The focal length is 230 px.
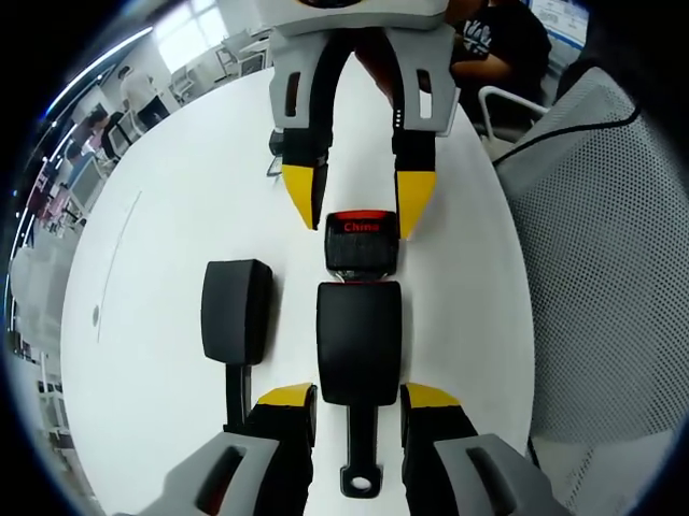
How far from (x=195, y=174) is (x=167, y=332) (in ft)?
0.665

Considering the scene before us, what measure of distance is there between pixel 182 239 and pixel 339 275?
0.603 feet

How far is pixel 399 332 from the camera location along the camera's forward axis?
0.396 feet

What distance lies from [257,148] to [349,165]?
122 mm

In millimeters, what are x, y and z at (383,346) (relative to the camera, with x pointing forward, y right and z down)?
(118, 17, 40)

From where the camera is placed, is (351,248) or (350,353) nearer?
(350,353)

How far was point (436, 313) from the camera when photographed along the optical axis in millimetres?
149

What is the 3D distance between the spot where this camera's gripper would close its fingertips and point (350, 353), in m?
0.016

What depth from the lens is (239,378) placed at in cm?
14.0

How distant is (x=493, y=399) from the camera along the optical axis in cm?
12.3

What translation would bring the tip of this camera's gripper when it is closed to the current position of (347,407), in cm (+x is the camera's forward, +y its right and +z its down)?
(1.4, -0.7, 2.9)

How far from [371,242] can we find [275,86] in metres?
0.117

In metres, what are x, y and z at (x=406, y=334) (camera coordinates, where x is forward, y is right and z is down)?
(0.146, 0.036, 0.042)

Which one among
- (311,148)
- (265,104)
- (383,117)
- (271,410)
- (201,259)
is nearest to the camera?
(271,410)

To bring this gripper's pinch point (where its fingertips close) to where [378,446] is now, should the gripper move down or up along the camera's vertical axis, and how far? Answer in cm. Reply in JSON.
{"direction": "down", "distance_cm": 6.0}

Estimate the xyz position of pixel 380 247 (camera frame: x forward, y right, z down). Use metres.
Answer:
(0.142, 0.018, -0.016)

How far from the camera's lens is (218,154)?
23.5 centimetres

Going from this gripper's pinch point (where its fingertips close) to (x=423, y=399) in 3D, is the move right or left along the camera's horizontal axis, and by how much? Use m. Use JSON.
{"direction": "right", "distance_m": 0.026}

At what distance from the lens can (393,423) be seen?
0.416 feet

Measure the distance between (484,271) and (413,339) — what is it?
0.077 metres

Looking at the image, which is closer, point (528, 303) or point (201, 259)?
point (528, 303)

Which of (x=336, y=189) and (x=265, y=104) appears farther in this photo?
(x=265, y=104)

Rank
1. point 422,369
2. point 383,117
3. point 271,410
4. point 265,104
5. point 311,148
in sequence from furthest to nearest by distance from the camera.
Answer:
point 265,104 > point 383,117 > point 422,369 > point 311,148 > point 271,410

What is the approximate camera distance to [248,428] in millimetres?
60

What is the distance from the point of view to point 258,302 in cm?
14.8

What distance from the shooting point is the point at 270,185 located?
20.0 cm

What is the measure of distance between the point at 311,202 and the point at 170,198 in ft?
0.785
